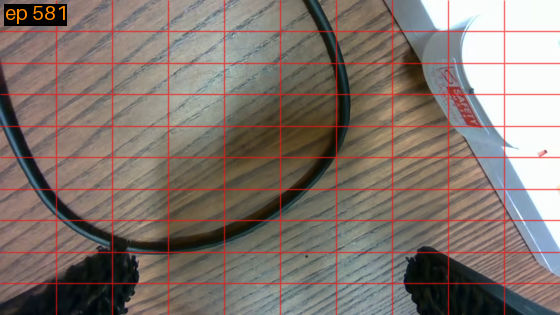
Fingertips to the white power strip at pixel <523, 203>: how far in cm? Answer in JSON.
{"value_cm": 12.3}
